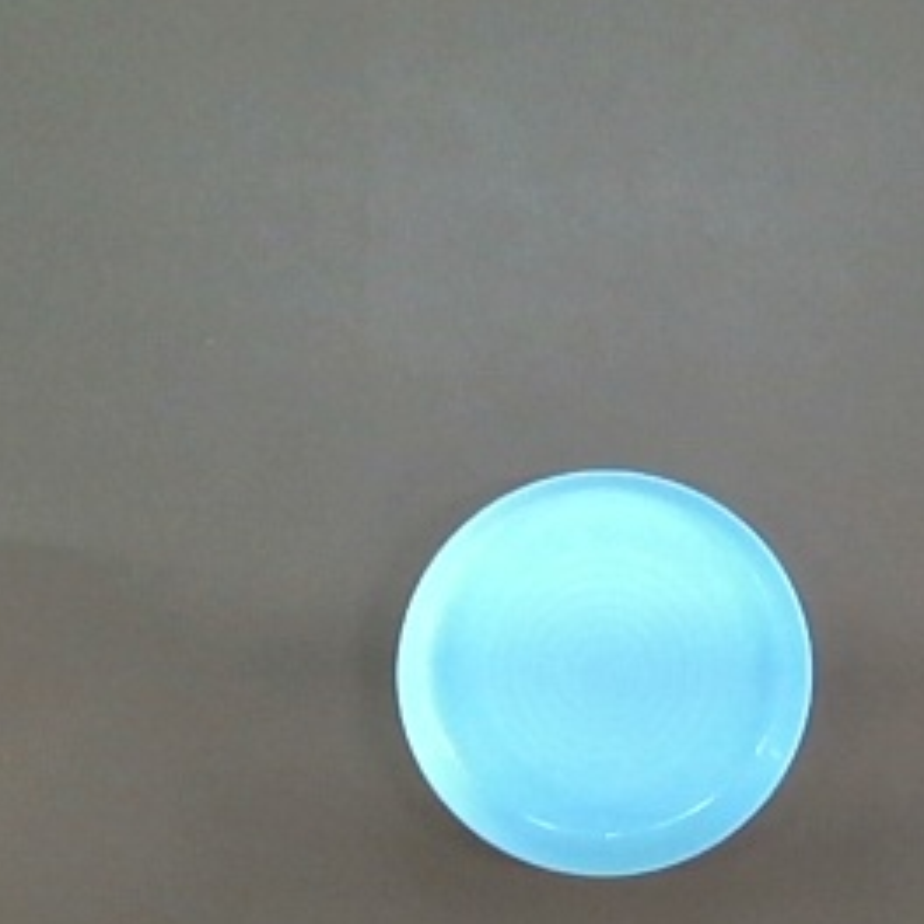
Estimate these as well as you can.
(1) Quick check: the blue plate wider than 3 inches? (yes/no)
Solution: Yes
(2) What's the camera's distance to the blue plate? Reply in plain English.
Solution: In camera coordinates, the blue plate has a depth of 24.0 inches.
